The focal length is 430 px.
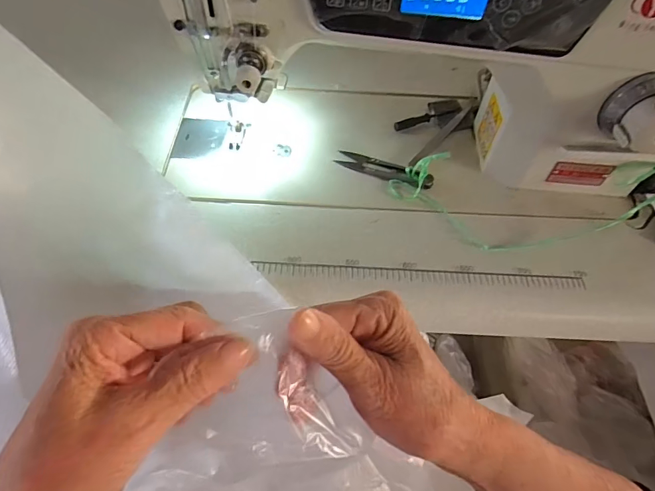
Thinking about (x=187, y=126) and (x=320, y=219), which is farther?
(x=187, y=126)

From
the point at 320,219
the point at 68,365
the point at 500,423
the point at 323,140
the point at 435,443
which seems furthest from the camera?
the point at 323,140

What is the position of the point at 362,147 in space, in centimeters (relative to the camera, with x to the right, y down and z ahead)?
(3.6, -10.3, 45.3)

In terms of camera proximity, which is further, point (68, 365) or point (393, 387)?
point (393, 387)

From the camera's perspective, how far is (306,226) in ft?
1.27

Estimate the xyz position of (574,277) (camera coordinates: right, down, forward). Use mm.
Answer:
(214, 28, 373)

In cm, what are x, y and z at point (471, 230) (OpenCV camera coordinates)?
(13.3, -1.4, 39.8)

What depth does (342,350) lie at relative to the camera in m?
0.20

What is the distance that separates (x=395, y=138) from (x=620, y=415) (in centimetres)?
71.8

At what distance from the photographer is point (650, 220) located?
16.05 inches

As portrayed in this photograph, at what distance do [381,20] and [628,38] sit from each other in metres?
0.17

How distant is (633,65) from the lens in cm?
32.1

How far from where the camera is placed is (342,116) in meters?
0.48

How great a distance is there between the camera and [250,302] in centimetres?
35.3

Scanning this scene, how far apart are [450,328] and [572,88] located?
0.697 ft

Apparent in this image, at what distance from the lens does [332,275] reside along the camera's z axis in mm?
368

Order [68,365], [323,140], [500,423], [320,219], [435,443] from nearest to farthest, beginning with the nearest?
[68,365]
[435,443]
[500,423]
[320,219]
[323,140]

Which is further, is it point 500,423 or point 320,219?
point 320,219

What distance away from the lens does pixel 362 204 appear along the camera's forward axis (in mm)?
411

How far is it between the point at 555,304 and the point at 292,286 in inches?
8.87

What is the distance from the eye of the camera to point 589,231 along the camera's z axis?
1.291 ft

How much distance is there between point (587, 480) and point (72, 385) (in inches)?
10.36
